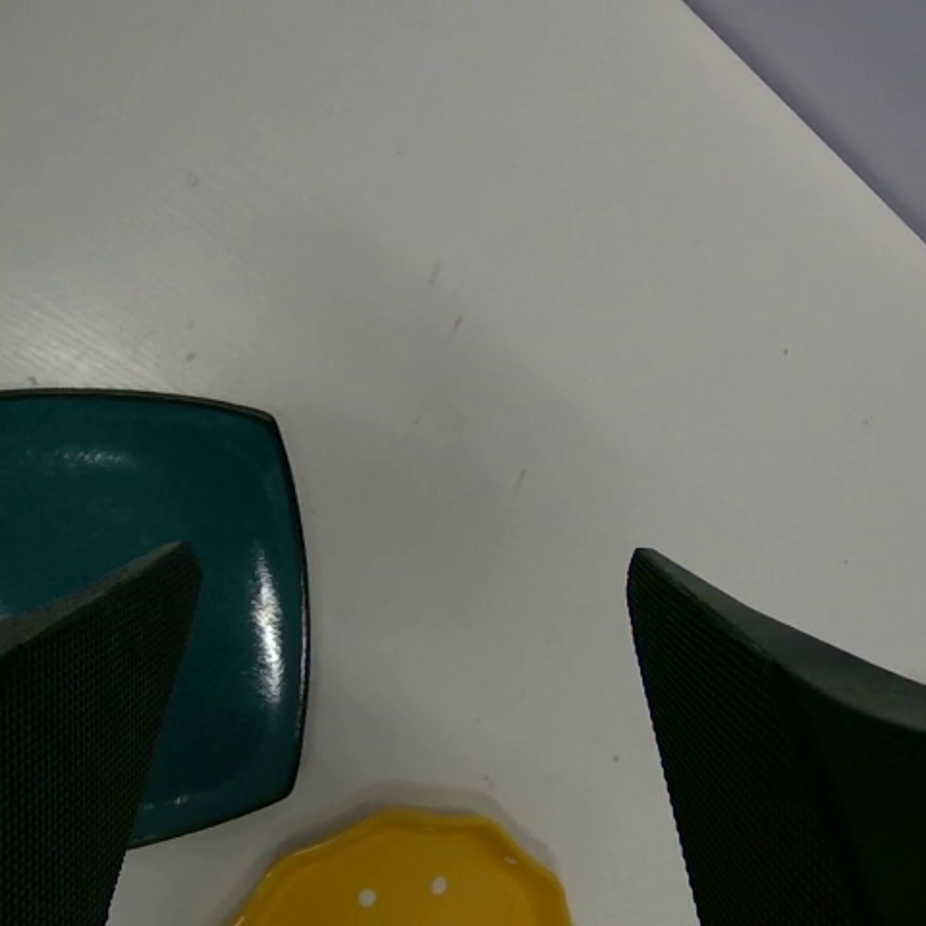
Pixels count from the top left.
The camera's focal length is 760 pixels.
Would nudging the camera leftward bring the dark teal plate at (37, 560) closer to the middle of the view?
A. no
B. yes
B
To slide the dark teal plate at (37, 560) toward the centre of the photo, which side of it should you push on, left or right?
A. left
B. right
A
